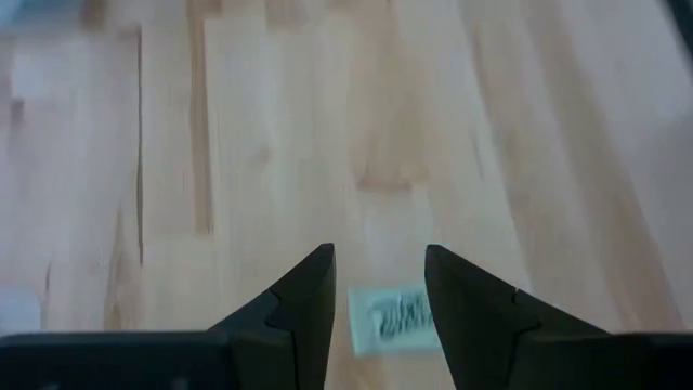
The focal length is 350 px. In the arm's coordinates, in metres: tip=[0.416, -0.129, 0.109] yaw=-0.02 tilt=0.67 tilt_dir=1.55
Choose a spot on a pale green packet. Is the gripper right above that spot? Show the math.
Pale green packet: pixel (391, 317)
Spot straight below the gripper: (367, 285)
Error right in the picture ≈ 0.013 m
Error up in the picture ≈ -0.018 m
Picture right, in the arm's axes = (cos(yaw), sin(yaw)) = (cos(-0.02), sin(-0.02)) = (1.000, -0.020)
Picture up, in the arm's axes = (-sin(yaw), cos(yaw)) = (0.020, 1.000)
Move = error right * picture right + error up * picture up = 0.013 * (1.000, -0.020) + (-0.018) * (0.020, 1.000) = (0.013, -0.018) m
Goal = tip + move = (0.416, -0.129) + (0.013, -0.018) = (0.429, -0.147) m
Distance to move = sqrt(0.013^2 + (-0.018)^2) = 0.022 m
Lined up (within 0.02 m)? 0.022 >= 0.02, so no
